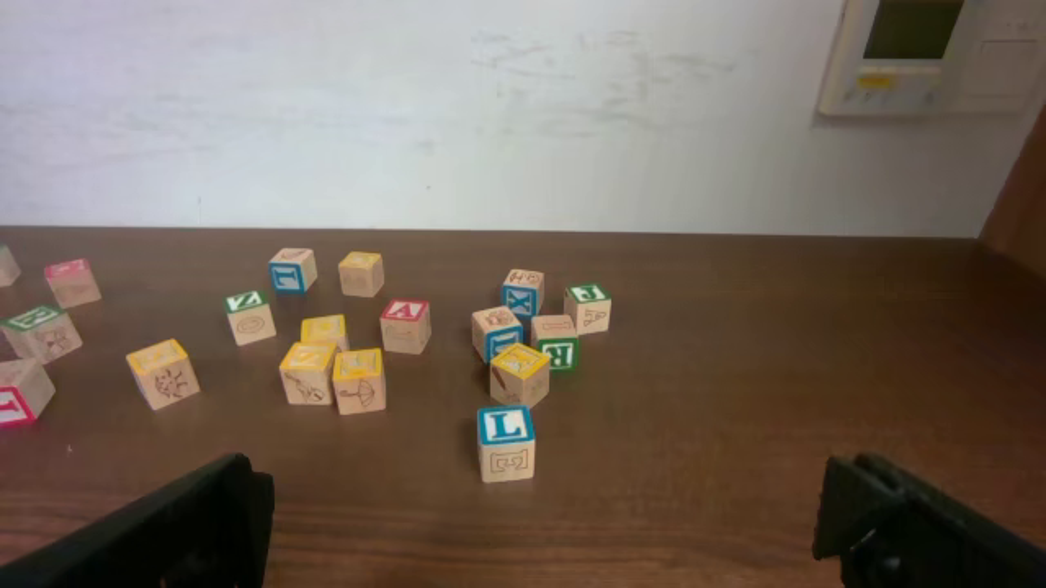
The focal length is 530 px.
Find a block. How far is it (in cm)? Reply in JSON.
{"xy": [507, 425], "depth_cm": 30.4}
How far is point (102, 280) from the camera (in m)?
0.511
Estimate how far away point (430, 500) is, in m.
0.295
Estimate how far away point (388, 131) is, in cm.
57.7
